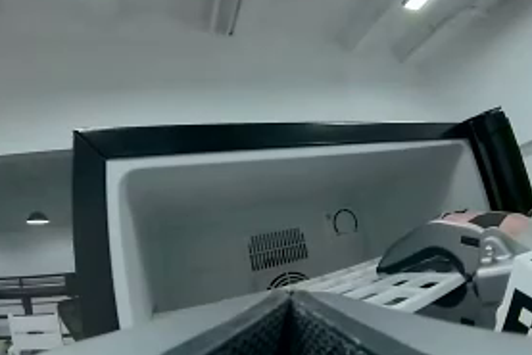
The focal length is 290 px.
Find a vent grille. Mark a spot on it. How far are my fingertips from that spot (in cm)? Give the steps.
Where the fingertips would meet: at (305, 287), depth: about 11.0 cm
Vent grille: at (271, 248), depth: about 39.7 cm
Ahead = object depth - fingertip depth = 39.7 - 11.0 = 28.7 cm
Right of the fingertips: about -2.7 cm
Down from the fingertips: about 7.9 cm
Straight-line distance = sqrt(ahead^2 + right^2 + down^2) = sqrt(28.7^2 + (-2.7)^2 + 7.9^2) = 29.9 cm
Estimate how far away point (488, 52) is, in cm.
297.6
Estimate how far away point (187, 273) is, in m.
0.343
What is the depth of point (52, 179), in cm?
301.0
